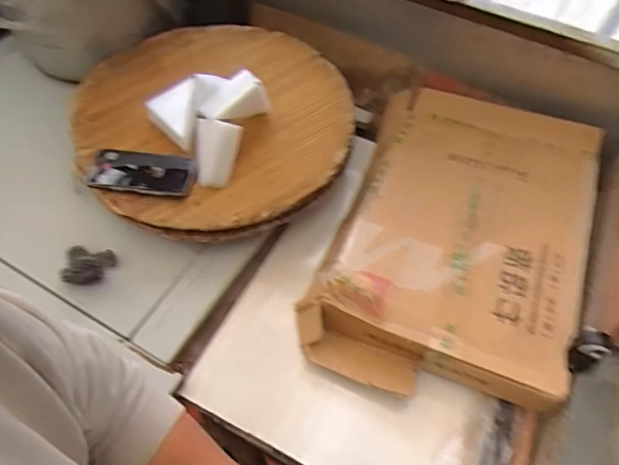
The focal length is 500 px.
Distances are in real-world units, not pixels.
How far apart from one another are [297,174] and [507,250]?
1.129 ft

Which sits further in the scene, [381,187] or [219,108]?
[381,187]

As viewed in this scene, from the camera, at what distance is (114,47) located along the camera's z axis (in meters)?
0.898

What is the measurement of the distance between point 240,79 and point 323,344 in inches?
16.54

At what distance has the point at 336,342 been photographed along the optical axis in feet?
2.320

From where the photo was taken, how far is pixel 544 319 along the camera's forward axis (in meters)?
0.673

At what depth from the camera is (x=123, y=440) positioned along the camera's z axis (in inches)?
16.75

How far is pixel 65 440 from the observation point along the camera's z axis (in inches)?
13.05

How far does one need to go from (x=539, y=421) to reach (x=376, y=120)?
23.57 inches

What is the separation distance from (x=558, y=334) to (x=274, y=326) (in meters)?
0.393

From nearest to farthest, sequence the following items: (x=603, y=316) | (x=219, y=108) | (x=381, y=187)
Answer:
(x=603, y=316) → (x=219, y=108) → (x=381, y=187)

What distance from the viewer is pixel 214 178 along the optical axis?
768mm

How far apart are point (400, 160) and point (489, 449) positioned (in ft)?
1.568

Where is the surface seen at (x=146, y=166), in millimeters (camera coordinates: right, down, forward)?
(-258, -104, 786)

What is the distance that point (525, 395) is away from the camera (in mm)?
636

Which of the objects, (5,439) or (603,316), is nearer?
(5,439)

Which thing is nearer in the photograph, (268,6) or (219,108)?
(219,108)

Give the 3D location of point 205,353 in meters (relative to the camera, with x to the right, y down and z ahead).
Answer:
(-0.152, 0.177, 0.728)

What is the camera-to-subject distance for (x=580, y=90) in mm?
880

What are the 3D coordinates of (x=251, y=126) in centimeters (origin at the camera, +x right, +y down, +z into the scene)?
(-9.5, -17.5, 81.6)

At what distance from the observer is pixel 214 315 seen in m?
0.761

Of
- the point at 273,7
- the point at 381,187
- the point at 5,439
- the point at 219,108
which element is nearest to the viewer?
the point at 5,439

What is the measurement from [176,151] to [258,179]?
14.9 centimetres
